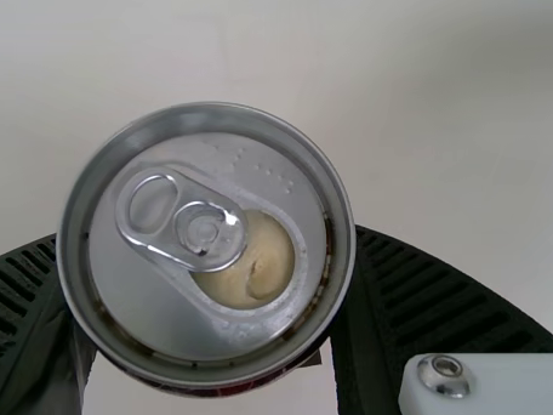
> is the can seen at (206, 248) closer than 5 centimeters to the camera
nope
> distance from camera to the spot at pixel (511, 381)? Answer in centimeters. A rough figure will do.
~7 centimeters
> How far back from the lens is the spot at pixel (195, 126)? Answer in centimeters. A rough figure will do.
~11 centimeters
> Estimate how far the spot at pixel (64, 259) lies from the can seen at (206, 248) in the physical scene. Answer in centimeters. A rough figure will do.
~3 centimeters
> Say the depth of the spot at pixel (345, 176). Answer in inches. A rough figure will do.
~12 inches
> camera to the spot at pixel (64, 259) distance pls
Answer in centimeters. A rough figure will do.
~10 centimeters
